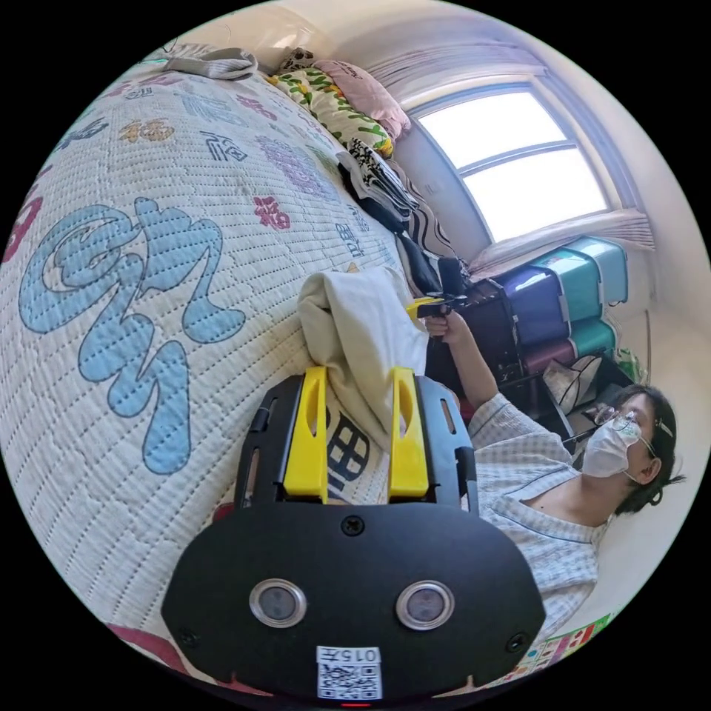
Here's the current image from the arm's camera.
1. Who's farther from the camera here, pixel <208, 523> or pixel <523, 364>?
pixel <523, 364>
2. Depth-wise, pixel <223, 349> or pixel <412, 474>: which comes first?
pixel <412, 474>
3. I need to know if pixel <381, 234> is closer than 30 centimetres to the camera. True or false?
false
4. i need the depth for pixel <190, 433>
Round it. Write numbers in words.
eight centimetres
